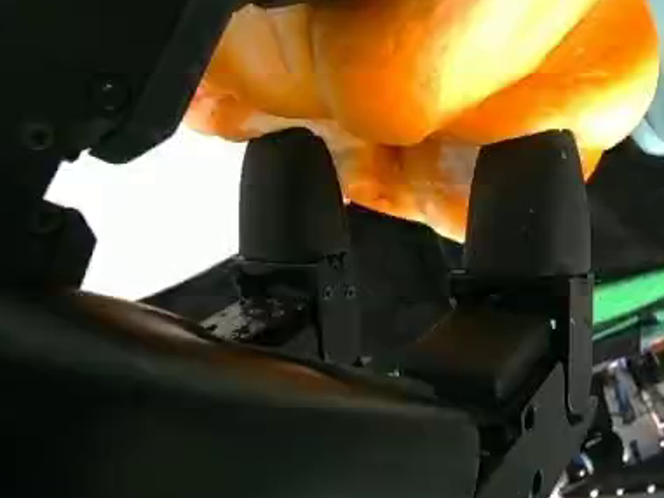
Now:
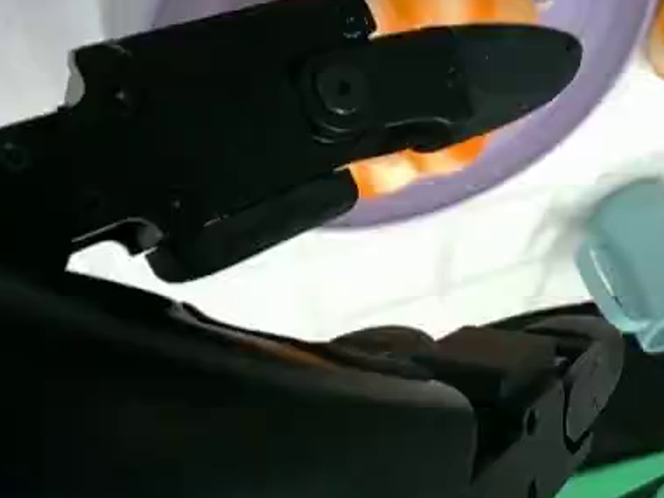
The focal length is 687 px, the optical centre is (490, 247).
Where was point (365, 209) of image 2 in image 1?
hidden
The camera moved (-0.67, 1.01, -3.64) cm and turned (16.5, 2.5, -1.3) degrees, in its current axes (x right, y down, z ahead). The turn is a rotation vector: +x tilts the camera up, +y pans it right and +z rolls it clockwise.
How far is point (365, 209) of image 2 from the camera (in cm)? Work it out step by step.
Match in image 1: hidden, so can't triangulate
Depth: about 32.0 cm
